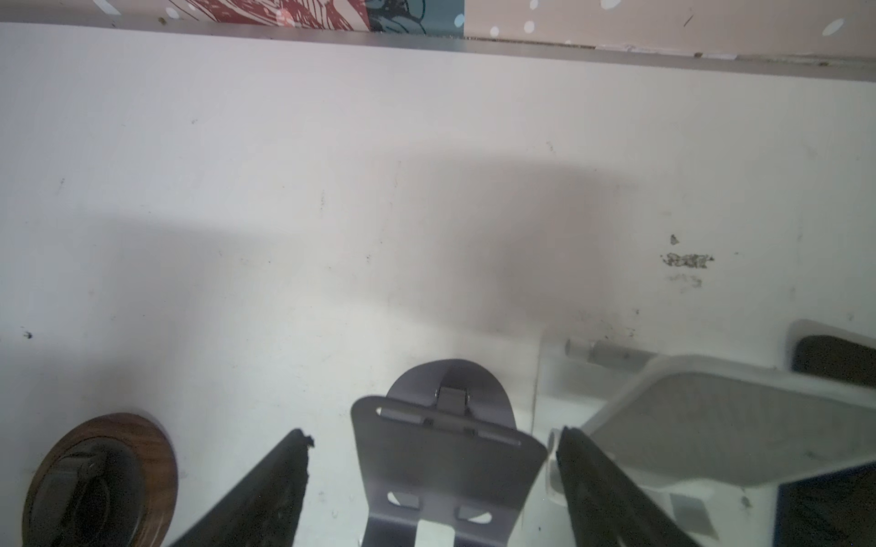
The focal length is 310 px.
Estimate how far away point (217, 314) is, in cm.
21.5
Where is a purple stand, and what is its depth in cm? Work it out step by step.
Location: (445, 469)
Edge pixels: (357, 453), (548, 453)
Apparent span = 548 - 357 = 191 px
Real span ≈ 6.2 cm
Distance from the camera = focal length × real span / apparent span = 310 × 6.2 / 191 = 10.1 cm
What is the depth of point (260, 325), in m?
0.21
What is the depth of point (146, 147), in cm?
25.2
